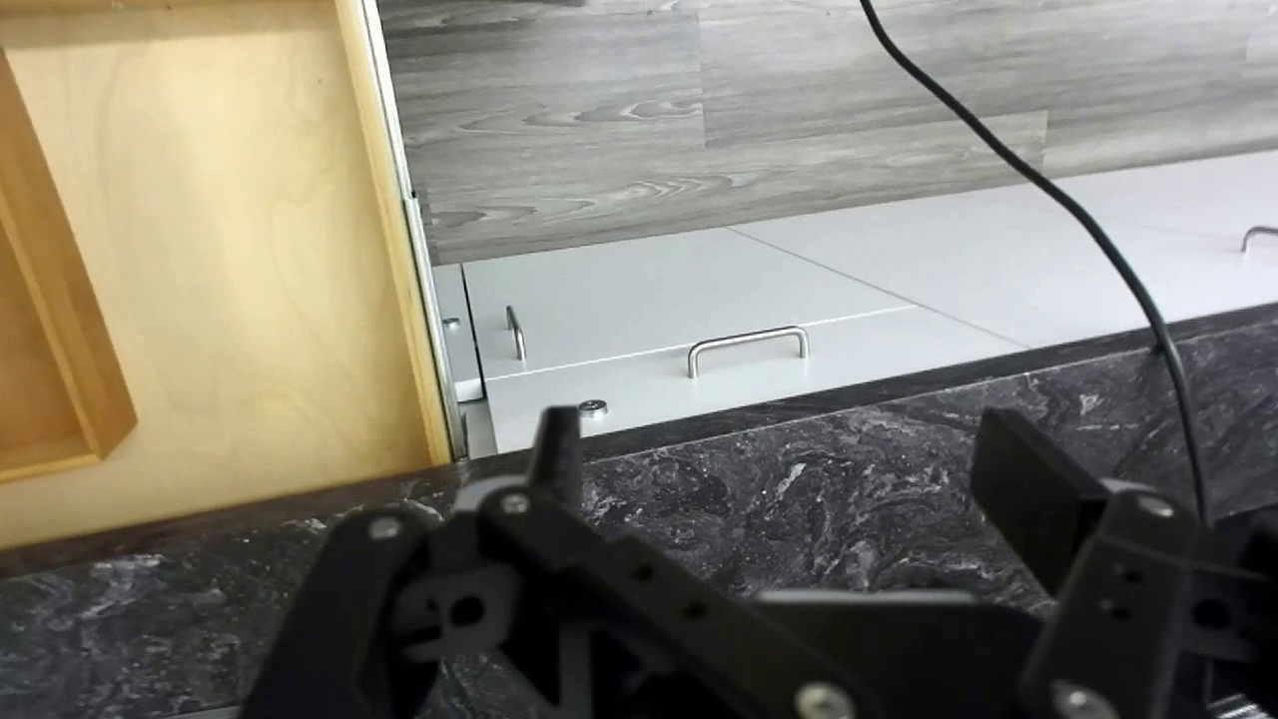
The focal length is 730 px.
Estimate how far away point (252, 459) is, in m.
0.569
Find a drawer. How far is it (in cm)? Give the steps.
Pixel: (894, 343)
Endpoints: (492, 416), (968, 327)
Span in the image = sqrt((968 - 492)**2 + (416 - 327)**2) = 484 px
Physical span ~ 44.0 cm
Depth = focal length * physical span / span in the image = 730 * 44.0 / 484 = 66.4 cm
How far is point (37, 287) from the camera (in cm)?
44.5
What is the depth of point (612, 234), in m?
1.341
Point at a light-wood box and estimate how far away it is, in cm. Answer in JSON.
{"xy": [206, 113], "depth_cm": 49.0}
